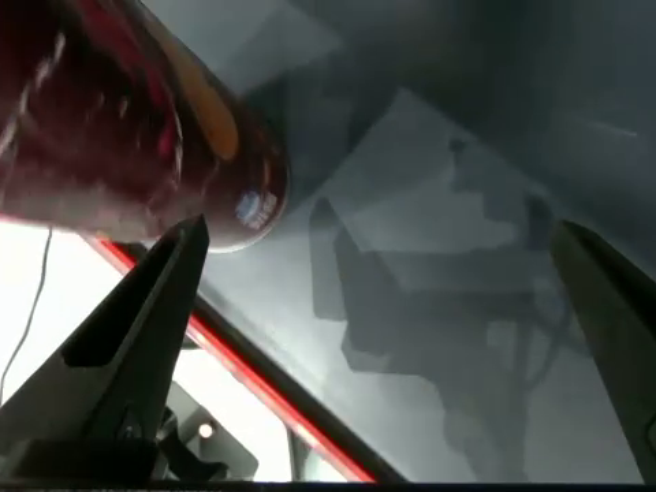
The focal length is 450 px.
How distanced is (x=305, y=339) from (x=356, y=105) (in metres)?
0.12

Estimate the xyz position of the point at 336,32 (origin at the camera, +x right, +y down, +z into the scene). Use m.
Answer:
(0.005, -0.109, 0.228)

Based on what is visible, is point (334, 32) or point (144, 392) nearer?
point (144, 392)

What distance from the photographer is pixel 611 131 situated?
210 mm

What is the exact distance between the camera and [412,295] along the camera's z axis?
216 millimetres

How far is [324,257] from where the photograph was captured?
0.22 metres

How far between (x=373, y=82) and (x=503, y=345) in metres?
0.14

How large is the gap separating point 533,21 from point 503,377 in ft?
0.58

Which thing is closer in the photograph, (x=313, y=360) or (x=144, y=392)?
(x=144, y=392)

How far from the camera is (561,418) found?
0.20m

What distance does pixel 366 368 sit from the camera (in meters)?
0.21

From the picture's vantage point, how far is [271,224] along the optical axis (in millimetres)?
216

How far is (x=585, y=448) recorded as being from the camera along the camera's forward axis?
0.660 ft

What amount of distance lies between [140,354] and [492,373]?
171 mm

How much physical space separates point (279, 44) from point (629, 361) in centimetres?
21.0

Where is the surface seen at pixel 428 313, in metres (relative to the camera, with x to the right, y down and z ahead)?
(0.049, 0.033, 0.214)

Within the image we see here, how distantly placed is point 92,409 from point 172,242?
0.05 meters

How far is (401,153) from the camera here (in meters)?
0.22

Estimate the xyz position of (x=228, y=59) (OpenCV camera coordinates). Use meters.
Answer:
(-0.050, -0.096, 0.234)

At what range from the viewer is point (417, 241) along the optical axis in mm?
217
